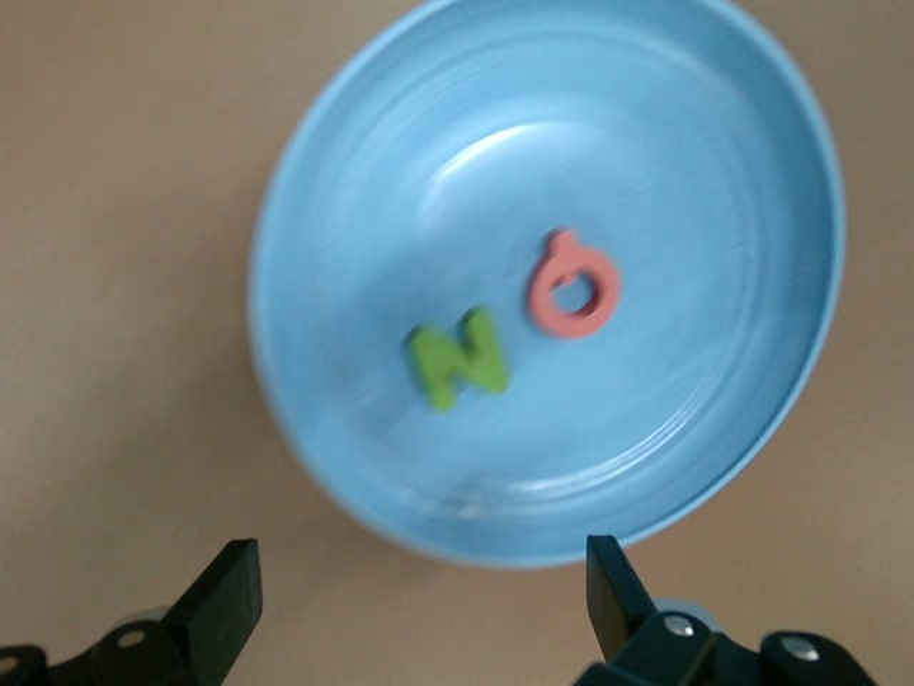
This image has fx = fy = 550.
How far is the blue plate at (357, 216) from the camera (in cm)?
18.3
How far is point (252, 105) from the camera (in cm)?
16.8
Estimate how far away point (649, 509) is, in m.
0.220
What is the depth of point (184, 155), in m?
0.169
